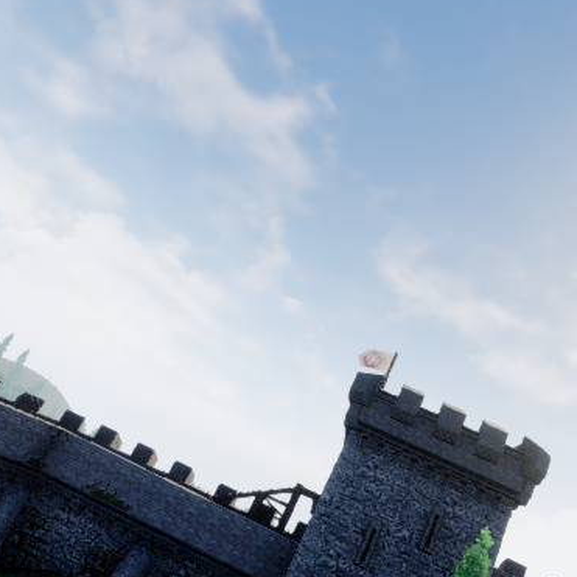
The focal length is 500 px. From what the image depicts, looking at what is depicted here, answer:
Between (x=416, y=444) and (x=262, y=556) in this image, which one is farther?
(x=262, y=556)

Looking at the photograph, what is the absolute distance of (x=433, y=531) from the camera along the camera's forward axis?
2461 centimetres

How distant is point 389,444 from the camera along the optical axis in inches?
1061

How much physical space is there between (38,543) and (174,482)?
26.5 feet

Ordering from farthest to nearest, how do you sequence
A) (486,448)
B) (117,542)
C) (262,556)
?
(117,542), (262,556), (486,448)

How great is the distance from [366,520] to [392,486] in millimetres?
2296

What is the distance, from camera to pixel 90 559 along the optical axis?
2965cm

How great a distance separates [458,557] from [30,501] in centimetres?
2529

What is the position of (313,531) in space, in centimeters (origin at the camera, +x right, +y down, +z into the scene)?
(144, 1319, 2550)

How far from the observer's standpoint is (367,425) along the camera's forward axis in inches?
1067

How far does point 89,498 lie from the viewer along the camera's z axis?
3081cm

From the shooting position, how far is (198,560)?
1123 inches

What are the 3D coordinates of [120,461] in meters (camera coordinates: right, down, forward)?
(-9.93, 10.93, 31.48)

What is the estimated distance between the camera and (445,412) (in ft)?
86.5

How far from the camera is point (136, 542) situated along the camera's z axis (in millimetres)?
29578

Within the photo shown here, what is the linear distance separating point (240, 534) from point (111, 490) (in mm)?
8225

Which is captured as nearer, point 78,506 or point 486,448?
point 486,448

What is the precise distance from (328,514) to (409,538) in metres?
4.52

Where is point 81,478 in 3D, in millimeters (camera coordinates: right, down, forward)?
(-12108, 11820, 31299)

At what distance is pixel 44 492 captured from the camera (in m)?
31.7

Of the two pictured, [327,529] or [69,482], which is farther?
[69,482]

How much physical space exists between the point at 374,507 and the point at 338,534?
2335 millimetres

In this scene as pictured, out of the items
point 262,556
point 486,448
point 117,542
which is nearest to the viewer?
point 486,448
